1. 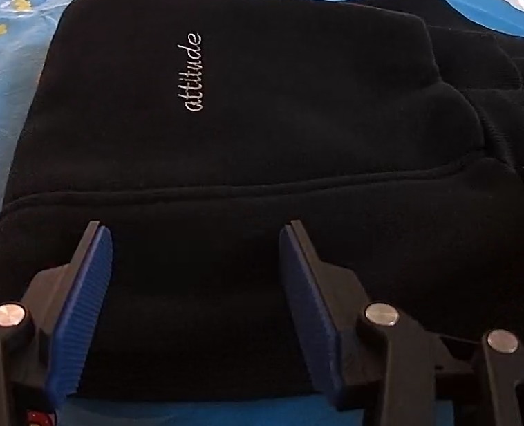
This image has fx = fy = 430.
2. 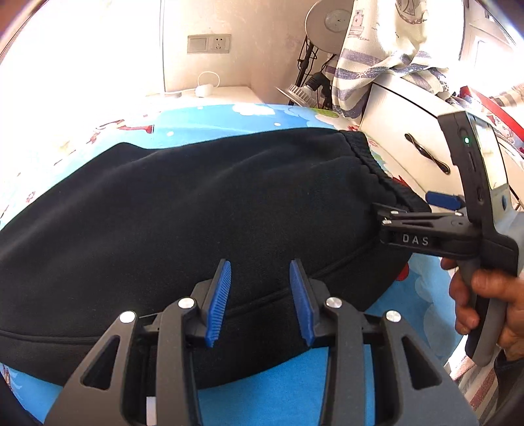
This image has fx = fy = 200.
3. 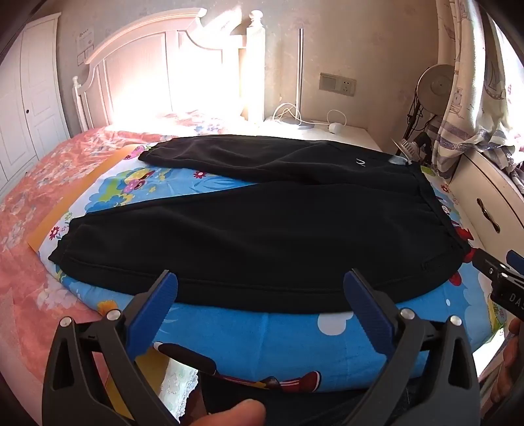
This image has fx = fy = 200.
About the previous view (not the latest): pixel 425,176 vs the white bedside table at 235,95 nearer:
Pixel 425,176.
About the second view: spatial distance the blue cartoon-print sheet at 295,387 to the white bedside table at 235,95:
769 millimeters.
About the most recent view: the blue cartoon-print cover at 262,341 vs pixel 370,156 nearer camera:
The blue cartoon-print cover at 262,341.
